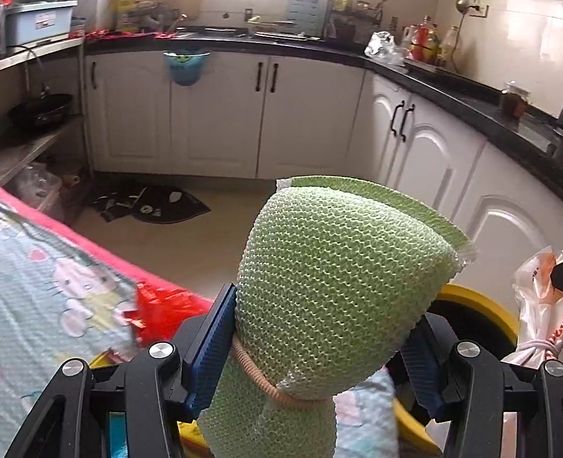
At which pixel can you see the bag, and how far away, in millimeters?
[551, 303], 148 millimeters

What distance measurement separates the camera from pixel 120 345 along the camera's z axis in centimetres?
25.3

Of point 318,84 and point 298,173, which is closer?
point 318,84

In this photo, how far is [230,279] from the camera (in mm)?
1118

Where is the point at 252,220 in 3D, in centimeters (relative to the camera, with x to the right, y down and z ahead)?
(-12.8, -3.9, 141.2)

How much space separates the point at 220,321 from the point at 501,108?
2.902 feet

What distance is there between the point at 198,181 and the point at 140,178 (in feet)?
1.013

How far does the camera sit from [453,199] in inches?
26.20

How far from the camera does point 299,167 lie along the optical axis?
1.482 meters

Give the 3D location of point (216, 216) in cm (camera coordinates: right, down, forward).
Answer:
(-29.4, -5.4, 140.8)

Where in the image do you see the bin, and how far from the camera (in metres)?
(485, 303), 0.407 metres

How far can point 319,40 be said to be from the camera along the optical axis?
1423 mm

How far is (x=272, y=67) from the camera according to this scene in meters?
1.184

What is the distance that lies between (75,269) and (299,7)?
1.738 m

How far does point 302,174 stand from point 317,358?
1.456m

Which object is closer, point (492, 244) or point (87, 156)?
point (492, 244)

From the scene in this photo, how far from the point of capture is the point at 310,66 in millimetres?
1187

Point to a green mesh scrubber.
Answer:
[336, 278]

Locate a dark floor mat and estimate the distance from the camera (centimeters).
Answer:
(152, 206), 136.6 centimeters

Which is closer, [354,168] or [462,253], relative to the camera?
[462,253]

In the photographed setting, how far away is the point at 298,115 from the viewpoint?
1320 millimetres
